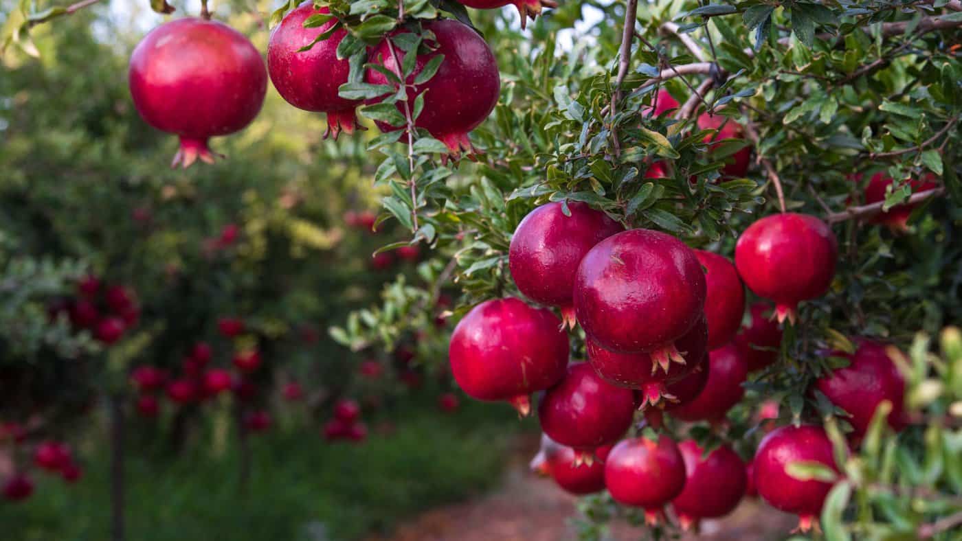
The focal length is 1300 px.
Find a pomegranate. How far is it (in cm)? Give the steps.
Position in the image: (197, 83)
Edge pixels: (153, 31), (236, 131)
Size in pixels = √((236 − 153)² + (131 − 31)²) = 130 px
Real size ≈ 9.0 cm
Depth = focal length × real size ÷ size in pixels = 1300 × 9.0 ÷ 130 = 90.0 cm
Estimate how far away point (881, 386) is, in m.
0.96
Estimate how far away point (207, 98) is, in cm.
89.8
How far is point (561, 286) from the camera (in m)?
0.82
